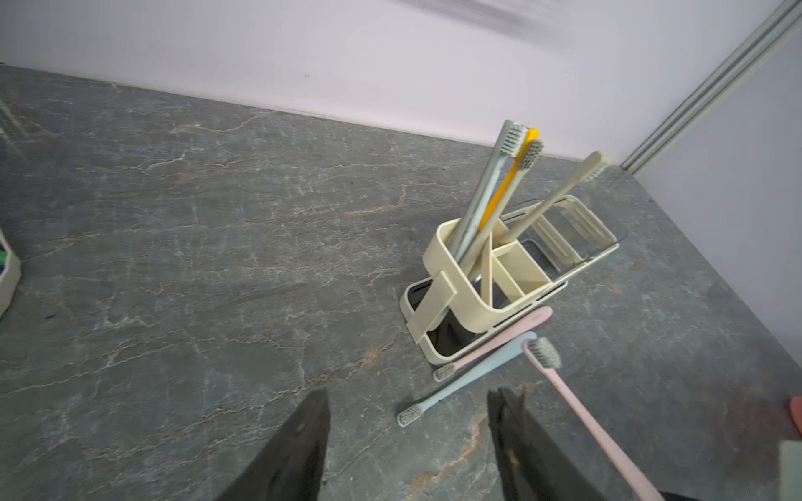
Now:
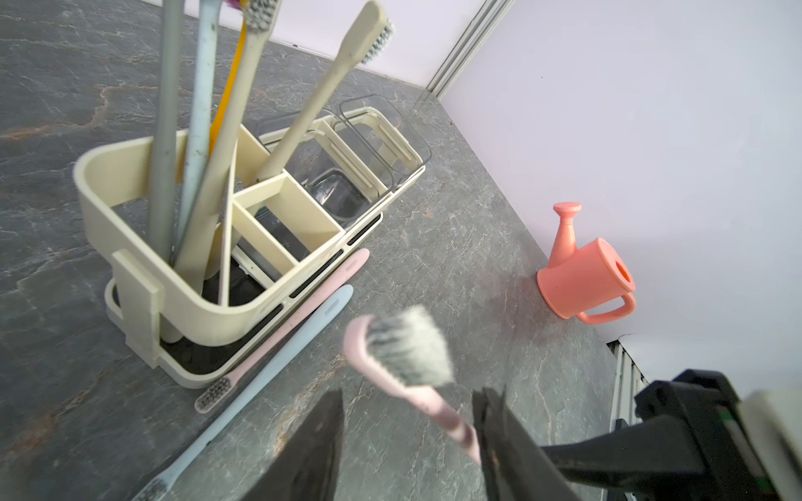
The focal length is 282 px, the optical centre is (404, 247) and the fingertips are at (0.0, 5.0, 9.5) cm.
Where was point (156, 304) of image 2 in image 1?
[450, 300]
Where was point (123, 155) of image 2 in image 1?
[450, 225]
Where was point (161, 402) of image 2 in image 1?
[418, 365]
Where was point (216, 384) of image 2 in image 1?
[447, 366]
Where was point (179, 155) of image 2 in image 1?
[466, 227]
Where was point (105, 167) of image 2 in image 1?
[442, 231]
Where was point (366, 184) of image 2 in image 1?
[562, 253]
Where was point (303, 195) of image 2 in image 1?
[525, 255]
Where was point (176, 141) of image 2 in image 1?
[468, 220]
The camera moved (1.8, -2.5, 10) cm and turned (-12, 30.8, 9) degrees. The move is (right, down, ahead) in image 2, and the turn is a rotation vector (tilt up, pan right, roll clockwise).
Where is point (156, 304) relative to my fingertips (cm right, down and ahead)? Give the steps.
In image 1: (450, 300)
Lens distortion: small
With the camera's turn undone = (450, 300) rotated by (12, -30.8, -9) degrees = (297, 245)
Shift in x = 297 − 156 = 141 px
Pixels from centre = 297 − 404 = -107 px
Depth = (focal length × move right − pixels from centre × move ahead) ÷ shift = (282 × 1.8 − (-107) × 10) ÷ 141 = (507.6 − (-1070)) ÷ 141 = 1577.6 ÷ 141 = 11.2 cm
Right of the camera ≈ -9.9 cm
Down from the camera ≈ 2.1 cm
From the fingertips = (right, down, depth) − fingertips = (-9.9, 2.1, 11.2) − (0.0, 5.0, 9.5) = (-9.9, -2.9, 1.7) cm
Is that point where the fingertips would close? no
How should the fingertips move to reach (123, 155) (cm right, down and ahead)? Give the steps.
In image 1: (450, 225)
Lens distortion: small
With the camera's turn undone = (450, 225) rotated by (12, -30.8, -9) degrees = (281, 164)
Shift in x = 281 − 123 = 158 px
Pixels from centre = 281 − 404 = -123 px
Depth = (focal length × move right − pixels from centre × move ahead) ÷ shift = (282 × 1.8 − (-123) × 10) ÷ 158 = (507.6 − (-1230)) ÷ 158 = 1737.6 ÷ 158 = 11.0 cm
Right of the camera ≈ -11.0 cm
Down from the camera ≈ -3.4 cm
From the fingertips = (right, down, depth) − fingertips = (-11.0, -3.4, 11.0) − (0.0, 5.0, 9.5) = (-11.0, -8.4, 1.5) cm
Is that point where the fingertips would close? no
